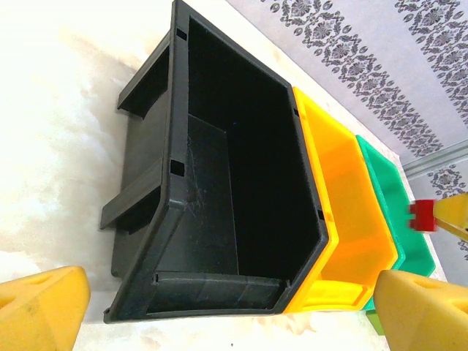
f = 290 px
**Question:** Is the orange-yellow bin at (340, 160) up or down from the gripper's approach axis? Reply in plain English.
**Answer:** To aim directly at the orange-yellow bin at (340, 160), the end effector must shift, in its own frame, down.

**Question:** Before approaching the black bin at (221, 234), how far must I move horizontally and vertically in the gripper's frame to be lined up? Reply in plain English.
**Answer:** In the tool frame, pointing the fingers straight at the black bin at (221, 234) calls for a shift of 0.7 centimetres to the left and 6.7 centimetres down.

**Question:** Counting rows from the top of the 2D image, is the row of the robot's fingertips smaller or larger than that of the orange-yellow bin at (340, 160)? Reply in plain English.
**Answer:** The row number is larger for the robot's fingertips.

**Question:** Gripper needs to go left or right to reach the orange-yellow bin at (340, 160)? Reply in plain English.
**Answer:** With respect to the fingers, the orange-yellow bin at (340, 160) is located on the right.

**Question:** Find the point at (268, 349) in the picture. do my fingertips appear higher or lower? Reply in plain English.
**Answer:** In the picture, the fingertips appear higher than the point at (268, 349).

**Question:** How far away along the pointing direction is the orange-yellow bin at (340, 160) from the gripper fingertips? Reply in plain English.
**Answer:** Along the tool axis, the orange-yellow bin at (340, 160) sits beyond the tool tip by 21.7 centimetres.

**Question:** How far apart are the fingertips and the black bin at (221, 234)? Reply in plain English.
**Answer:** Distance from the claw tips to the black bin at (221, 234) is estimated at 13.4 centimetres.

